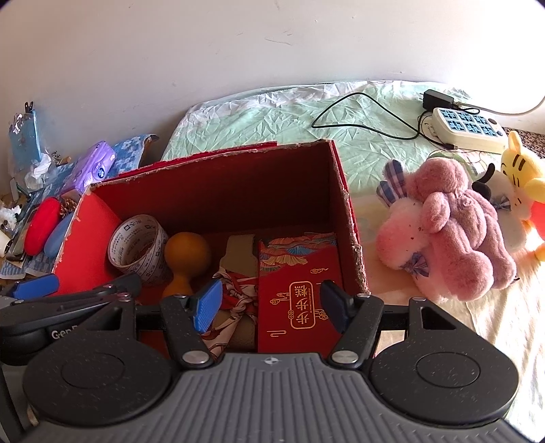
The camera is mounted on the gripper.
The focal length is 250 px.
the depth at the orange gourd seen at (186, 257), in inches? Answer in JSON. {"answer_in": 10.4}
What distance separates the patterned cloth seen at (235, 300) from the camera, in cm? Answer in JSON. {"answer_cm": 23.7}
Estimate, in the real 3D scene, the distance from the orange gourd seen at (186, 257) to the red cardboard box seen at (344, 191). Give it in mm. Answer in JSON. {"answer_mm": 180}
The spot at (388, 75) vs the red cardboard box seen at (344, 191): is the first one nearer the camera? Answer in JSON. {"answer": false}
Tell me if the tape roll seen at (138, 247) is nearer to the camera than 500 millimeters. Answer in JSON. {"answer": true}
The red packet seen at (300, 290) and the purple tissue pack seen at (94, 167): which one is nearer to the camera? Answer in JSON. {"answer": "red packet"}
